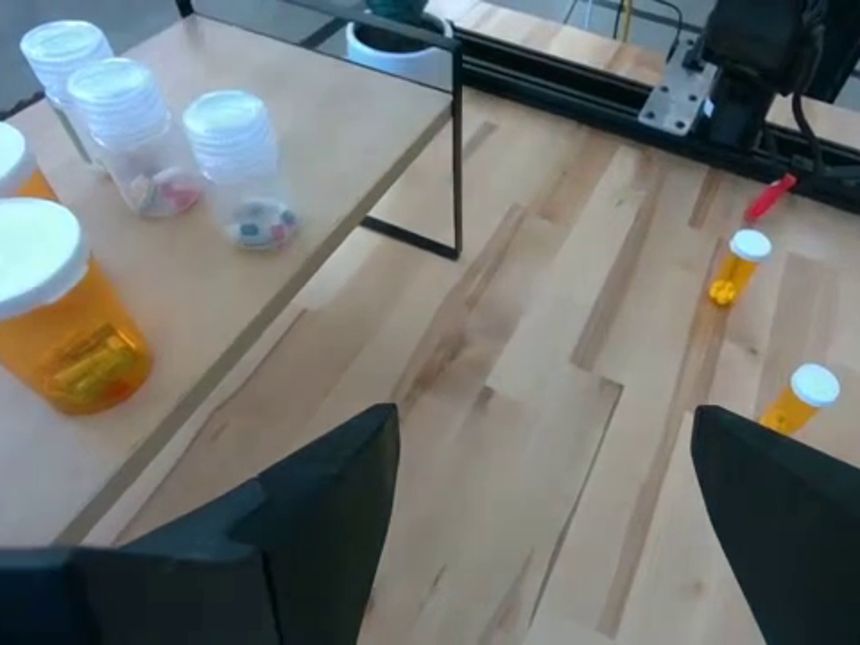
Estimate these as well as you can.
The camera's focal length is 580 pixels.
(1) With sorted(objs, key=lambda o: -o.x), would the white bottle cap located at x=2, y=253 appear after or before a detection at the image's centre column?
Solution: after
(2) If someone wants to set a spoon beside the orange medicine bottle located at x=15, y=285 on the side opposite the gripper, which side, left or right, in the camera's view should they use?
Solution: left
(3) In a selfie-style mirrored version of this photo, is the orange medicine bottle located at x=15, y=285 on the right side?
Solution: yes
